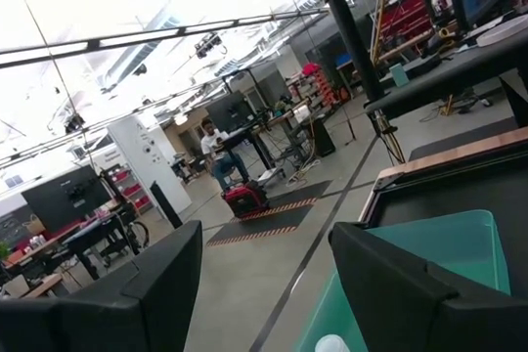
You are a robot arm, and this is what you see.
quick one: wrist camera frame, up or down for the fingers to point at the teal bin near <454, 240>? To point right at the teal bin, the image-frame shift for the gripper is down.
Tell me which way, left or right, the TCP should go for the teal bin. To line up with the teal bin, the gripper must shift right.
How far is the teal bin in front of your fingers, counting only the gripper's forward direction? Counting only the direction the gripper points, the teal bin is ahead of the jaw tips by 0.26 metres.
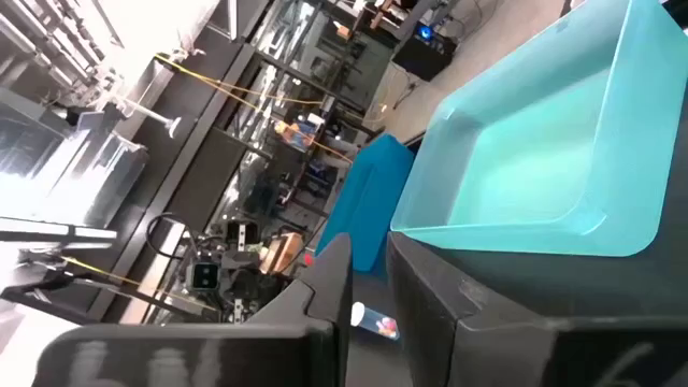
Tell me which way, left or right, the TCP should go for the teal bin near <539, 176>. To line up with the teal bin, the gripper must shift right.
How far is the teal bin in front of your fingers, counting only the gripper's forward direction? Counting only the direction the gripper points, the teal bin is ahead of the jaw tips by 0.21 metres.
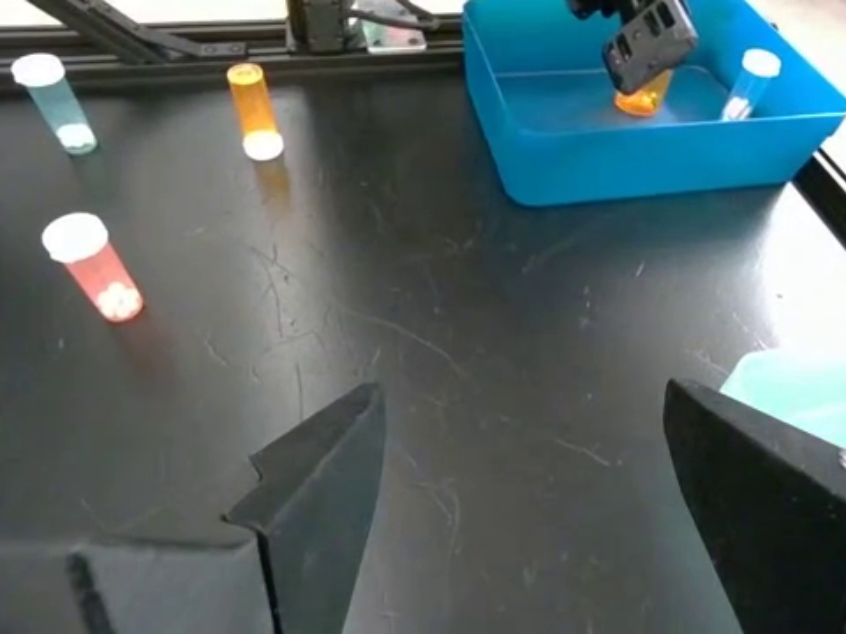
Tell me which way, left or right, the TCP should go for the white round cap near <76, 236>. To line up with the white round cap near <76, 236>, the gripper must shift left.
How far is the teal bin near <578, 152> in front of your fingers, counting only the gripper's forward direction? Counting only the direction the gripper points, the teal bin near <578, 152> is ahead of the jaw tips by 0.29 metres.
